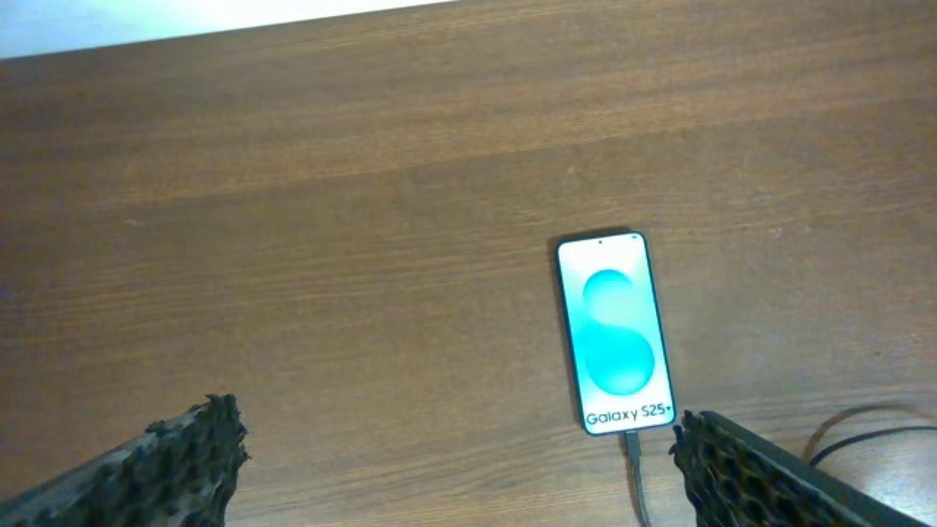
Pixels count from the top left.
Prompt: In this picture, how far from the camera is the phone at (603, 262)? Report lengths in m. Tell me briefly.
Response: It's about 0.39 m away.

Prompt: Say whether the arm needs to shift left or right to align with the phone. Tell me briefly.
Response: I'm going with right.

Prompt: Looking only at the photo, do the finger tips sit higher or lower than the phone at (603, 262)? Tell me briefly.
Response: In the photo, the finger tips appear lower than the phone at (603, 262).

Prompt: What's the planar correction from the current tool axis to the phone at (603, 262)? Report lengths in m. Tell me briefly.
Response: Shift 0.11 m right and 0.10 m down.

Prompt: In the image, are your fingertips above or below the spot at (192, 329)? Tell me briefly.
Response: The fingertips appear below the spot at (192, 329) in the image.

